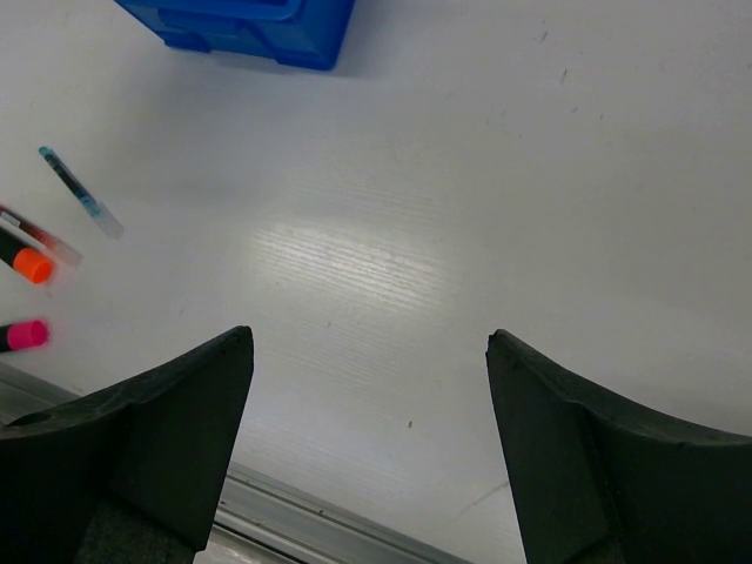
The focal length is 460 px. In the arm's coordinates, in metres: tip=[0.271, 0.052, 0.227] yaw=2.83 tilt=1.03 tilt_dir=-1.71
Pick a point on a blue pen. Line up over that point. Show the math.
Blue pen: pixel (80, 192)
Where the gripper would land: (456, 339)
Error right in the picture: about -0.375 m
Error up in the picture: about 0.144 m
Picture right, in the arm's axes = (cos(yaw), sin(yaw)) = (cos(2.83), sin(2.83)) = (-0.952, 0.307)
Picture up, in the arm's axes = (-sin(yaw), cos(yaw)) = (-0.307, -0.952)
Move = error right * picture right + error up * picture up = -0.375 * (-0.952, 0.307) + 0.144 * (-0.307, -0.952) = (0.313, -0.252) m
Target = tip + move = (0.271, 0.052) + (0.313, -0.252) = (0.584, -0.200) m
Length of the move = sqrt(0.313^2 + (-0.252)^2) = 0.402 m
Lined up already (within 0.02 m)? 0.402 >= 0.02, so no
